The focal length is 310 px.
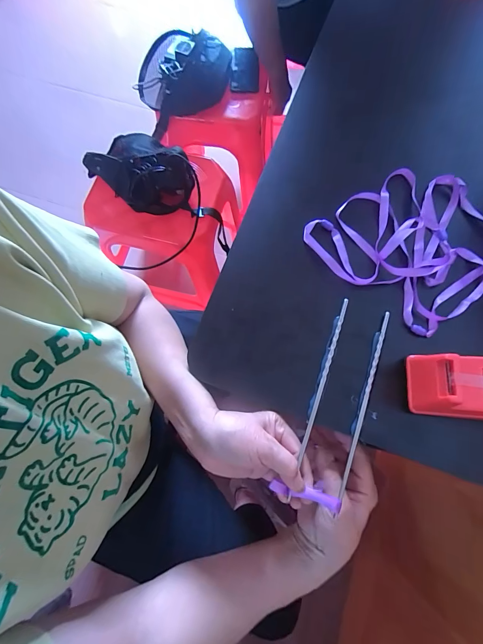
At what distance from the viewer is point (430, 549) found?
64.8 cm

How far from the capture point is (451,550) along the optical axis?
59.3cm

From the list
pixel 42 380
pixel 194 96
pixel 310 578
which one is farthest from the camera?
pixel 194 96

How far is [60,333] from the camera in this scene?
0.230 meters

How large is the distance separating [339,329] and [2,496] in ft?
1.069

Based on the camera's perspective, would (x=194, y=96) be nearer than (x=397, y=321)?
No

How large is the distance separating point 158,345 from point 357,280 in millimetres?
246

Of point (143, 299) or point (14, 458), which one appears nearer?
point (14, 458)

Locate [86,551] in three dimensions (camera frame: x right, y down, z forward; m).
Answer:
(-0.136, 0.202, 0.273)

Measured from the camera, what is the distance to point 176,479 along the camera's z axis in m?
0.529

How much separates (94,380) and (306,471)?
0.746 feet

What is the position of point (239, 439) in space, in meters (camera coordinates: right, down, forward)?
(-0.002, 0.110, 0.289)

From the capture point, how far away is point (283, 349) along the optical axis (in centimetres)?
34.8

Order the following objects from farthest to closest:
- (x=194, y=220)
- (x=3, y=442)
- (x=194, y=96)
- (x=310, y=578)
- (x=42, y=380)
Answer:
(x=194, y=96)
(x=194, y=220)
(x=310, y=578)
(x=42, y=380)
(x=3, y=442)

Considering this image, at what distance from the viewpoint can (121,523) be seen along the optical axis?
0.479m

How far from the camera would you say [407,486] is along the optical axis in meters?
0.772

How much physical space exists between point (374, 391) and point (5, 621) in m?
0.347

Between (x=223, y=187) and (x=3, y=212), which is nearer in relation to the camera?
(x=3, y=212)

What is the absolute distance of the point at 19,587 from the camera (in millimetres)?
212

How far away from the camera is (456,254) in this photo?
15.02 inches

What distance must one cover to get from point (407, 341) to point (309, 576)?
0.890 feet

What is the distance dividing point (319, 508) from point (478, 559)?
432 millimetres

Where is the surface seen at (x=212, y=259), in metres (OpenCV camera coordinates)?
(-0.075, -0.161, 0.796)
